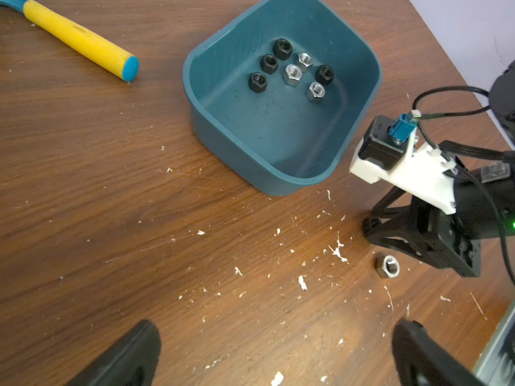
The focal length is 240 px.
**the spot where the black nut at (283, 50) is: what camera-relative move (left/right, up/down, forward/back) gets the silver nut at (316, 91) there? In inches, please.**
left 1.9 inches, up 2.0 inches and back 0.4 inches

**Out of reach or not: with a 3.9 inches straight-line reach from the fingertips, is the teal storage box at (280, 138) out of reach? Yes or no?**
yes

